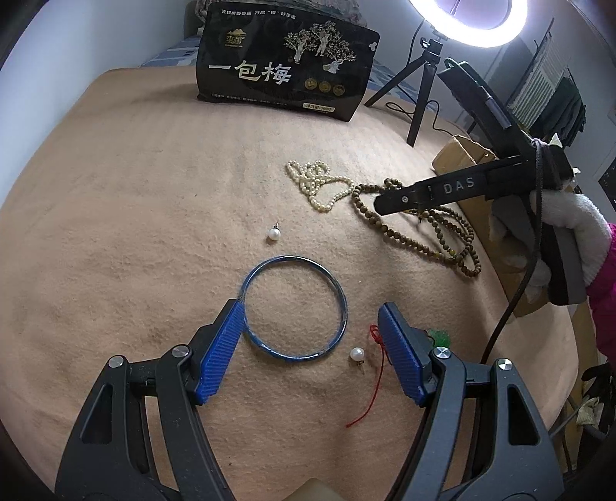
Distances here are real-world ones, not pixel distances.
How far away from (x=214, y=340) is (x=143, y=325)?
70 millimetres

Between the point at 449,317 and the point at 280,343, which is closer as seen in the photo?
the point at 280,343

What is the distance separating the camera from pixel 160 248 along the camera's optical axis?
0.456 feet

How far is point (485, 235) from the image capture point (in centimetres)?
23.7

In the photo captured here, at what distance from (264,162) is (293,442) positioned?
0.732 ft

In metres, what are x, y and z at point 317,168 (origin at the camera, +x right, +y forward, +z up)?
(0.009, 0.228, 0.075)

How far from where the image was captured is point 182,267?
137mm

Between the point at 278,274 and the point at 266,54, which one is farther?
the point at 266,54

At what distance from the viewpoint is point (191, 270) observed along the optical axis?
5.44 inches

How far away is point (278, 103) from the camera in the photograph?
0.28 metres

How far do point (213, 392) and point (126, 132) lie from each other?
0.919 ft

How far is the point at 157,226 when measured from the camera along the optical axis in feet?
0.48

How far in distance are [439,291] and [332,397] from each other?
12.9 cm

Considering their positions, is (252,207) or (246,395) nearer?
(246,395)

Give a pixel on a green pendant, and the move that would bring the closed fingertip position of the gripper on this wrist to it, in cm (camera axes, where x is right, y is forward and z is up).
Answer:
[439,336], offset (10.4, 2.7, -3.9)

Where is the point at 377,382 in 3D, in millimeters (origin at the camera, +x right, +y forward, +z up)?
(44, 130, -89)

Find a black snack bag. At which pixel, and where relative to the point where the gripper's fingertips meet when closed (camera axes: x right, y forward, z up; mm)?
(287,73), offset (-29, 124, 260)

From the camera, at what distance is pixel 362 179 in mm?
239

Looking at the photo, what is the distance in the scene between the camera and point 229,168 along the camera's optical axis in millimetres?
197

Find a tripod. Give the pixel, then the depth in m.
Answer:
(425, 86), 0.296 m

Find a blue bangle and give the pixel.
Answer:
(295, 308)
